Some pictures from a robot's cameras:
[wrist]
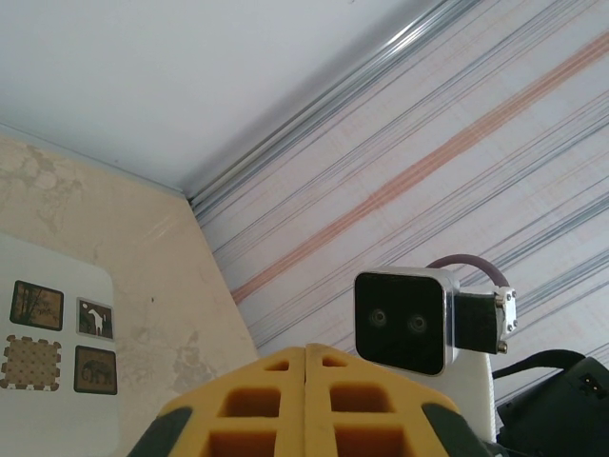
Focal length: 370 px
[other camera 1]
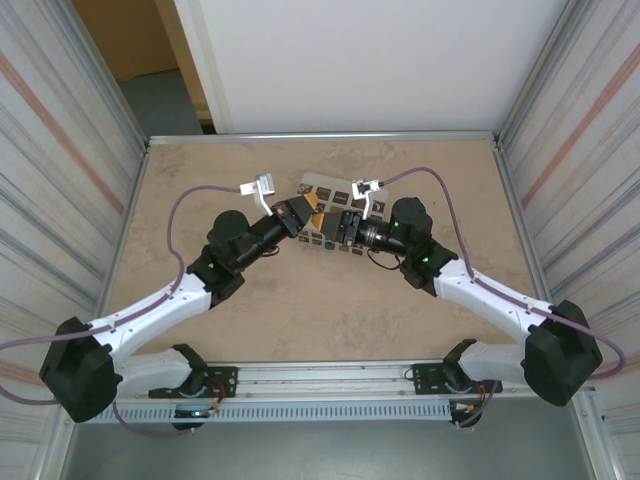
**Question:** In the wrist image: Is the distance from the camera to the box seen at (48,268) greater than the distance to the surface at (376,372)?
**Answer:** Yes

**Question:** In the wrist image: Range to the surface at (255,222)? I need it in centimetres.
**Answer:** It's about 83.9 cm away.

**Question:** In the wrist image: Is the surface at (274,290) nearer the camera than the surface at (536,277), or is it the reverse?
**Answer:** It's the surface at (536,277).

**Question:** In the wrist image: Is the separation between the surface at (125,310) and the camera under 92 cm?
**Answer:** Yes

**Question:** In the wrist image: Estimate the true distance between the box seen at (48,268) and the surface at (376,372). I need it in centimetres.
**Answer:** Straight line: 34.5 cm.

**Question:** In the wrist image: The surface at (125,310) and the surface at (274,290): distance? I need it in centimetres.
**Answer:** About 35.3 cm.

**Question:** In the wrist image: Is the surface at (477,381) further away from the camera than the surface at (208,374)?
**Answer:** No

